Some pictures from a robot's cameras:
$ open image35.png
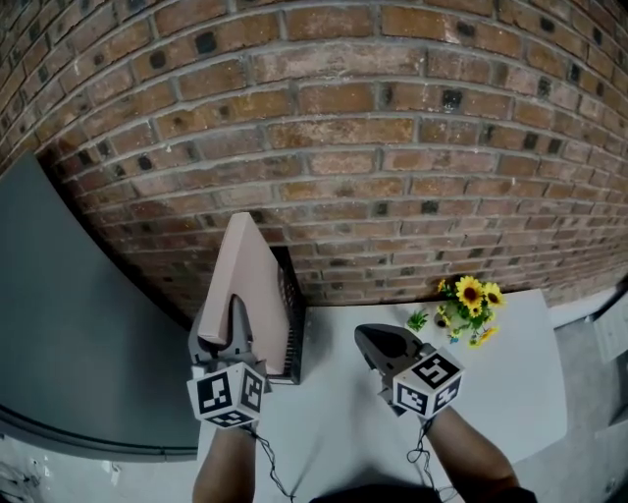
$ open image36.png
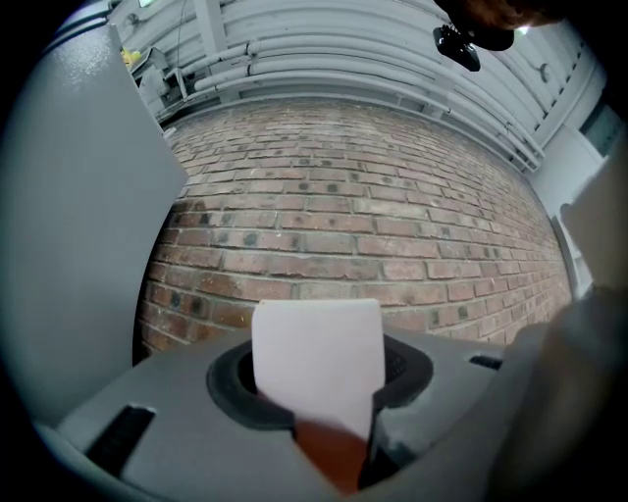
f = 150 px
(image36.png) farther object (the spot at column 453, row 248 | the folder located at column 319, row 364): The spot at column 453, row 248.
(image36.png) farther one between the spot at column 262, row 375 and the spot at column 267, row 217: The spot at column 267, row 217.
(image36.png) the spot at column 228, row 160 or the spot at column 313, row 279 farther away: The spot at column 228, row 160.
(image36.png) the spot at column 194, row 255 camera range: 31.9cm.
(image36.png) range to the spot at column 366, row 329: 7.6cm.
